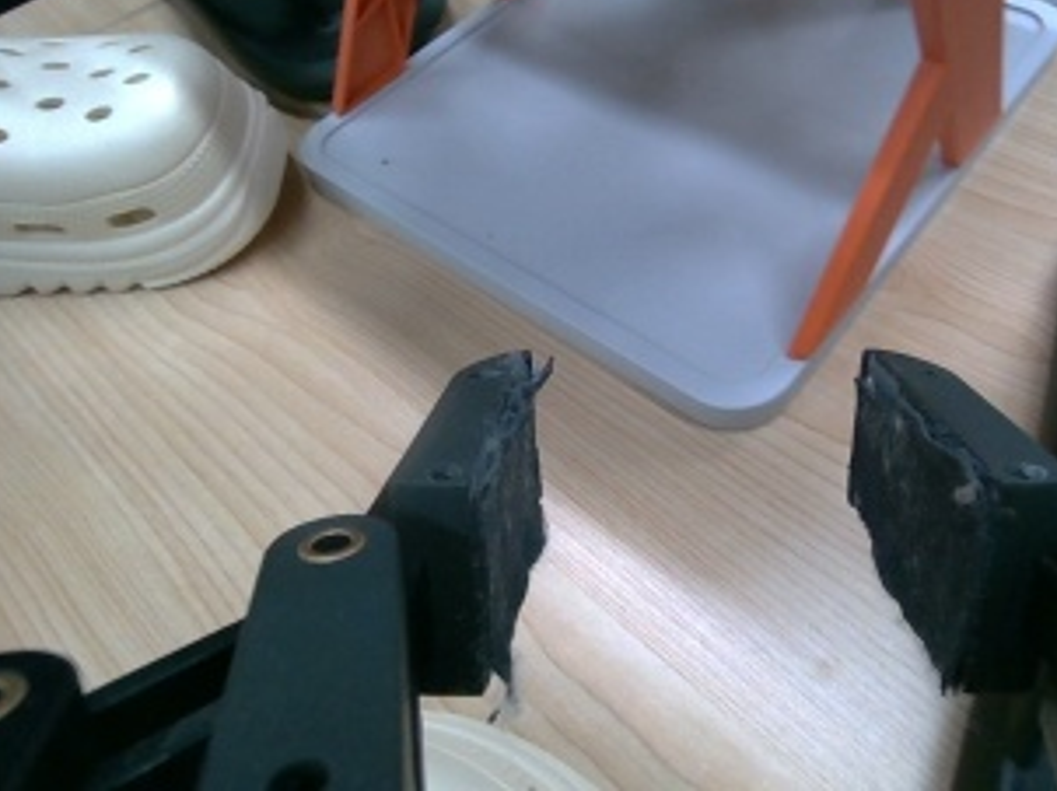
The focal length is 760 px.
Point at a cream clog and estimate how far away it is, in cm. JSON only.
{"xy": [92, 148], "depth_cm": 26.1}
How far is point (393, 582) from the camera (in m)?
0.064
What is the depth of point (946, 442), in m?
0.081
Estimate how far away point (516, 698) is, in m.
0.200
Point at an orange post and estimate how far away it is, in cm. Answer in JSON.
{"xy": [950, 113], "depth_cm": 22.9}
